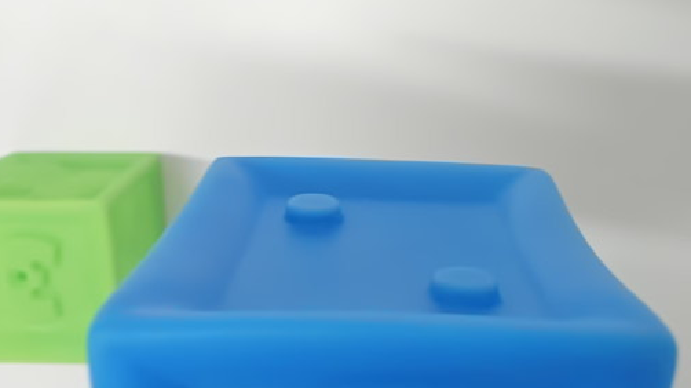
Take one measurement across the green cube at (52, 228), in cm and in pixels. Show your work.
True span ≈ 7.4 cm
Endpoints: (52, 153), (52, 361)
Span in pixels = 361 − 153 = 208 px
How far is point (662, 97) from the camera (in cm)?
24.9
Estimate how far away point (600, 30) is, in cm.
24.3
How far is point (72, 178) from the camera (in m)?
0.233
